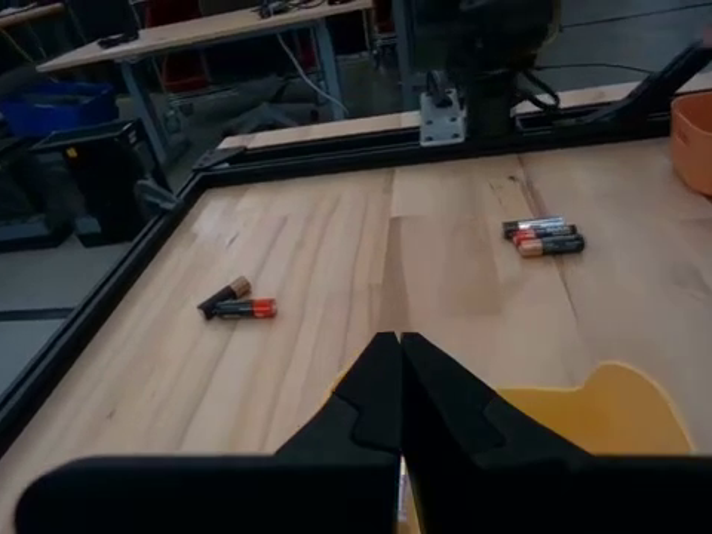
What's the z-distance of the surface at (230, 97) from the camera?
Approximately 3.59 meters.
Please report the distance between the lens and the surface at (209, 444).
Approximately 0.30 meters.
Tell me how far into the scene the surface at (656, 284) sits, measured from the camera.
Approximately 0.34 meters.
Looking at this photo, what's the depth of the surface at (325, 276)?
Approximately 0.42 meters.
Which of these two is further from the camera: the surface at (177, 106), the surface at (562, 73)?
The surface at (177, 106).
does the surface at (641, 61) sit further than 1.6 meters away from the lens
Yes.
